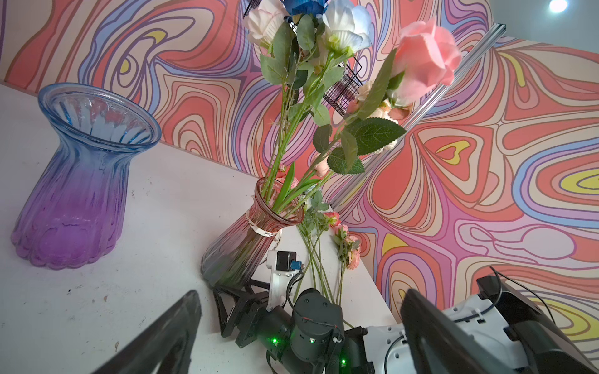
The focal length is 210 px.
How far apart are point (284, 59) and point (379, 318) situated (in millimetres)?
745

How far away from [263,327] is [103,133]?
34.1 cm

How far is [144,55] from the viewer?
0.501m

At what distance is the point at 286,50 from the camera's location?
1.063 feet

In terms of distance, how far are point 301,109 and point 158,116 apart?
18.93 inches

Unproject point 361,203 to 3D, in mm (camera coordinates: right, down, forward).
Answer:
(294, 93, 1028)

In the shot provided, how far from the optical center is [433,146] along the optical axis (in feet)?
2.811

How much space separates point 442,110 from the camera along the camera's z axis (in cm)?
87.0

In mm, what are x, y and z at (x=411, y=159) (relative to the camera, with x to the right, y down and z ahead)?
(476, -100, 911)

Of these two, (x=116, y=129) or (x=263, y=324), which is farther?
(x=263, y=324)

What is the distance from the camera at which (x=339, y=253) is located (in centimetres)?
77.9

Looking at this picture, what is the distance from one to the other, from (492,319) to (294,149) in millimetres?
698

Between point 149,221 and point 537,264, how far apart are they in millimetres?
979

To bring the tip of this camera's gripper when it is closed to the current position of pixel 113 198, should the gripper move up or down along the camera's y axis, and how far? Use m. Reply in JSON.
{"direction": "up", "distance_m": 0.032}

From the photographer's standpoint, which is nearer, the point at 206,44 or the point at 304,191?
the point at 304,191

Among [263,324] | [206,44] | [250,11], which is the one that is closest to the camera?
[250,11]

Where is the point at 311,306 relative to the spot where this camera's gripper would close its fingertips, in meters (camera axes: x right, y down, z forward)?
(0.015, 0.111, 0.200)

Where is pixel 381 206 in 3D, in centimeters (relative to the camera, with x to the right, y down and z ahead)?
(36.1, 9.8, 95.0)

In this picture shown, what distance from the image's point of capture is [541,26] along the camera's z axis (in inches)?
27.75

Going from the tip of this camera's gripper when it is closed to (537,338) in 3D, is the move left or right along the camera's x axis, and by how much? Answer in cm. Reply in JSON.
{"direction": "right", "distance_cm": 25.2}

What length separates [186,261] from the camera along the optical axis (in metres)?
0.405

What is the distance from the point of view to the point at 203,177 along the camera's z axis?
608 millimetres

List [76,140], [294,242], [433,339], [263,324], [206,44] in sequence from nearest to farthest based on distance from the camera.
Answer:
[433,339]
[76,140]
[263,324]
[206,44]
[294,242]

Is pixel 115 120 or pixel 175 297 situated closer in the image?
pixel 115 120

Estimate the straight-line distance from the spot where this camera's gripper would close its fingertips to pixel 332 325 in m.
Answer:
0.223

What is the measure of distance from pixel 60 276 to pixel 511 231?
3.354 feet

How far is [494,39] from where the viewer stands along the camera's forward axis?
2.624 ft
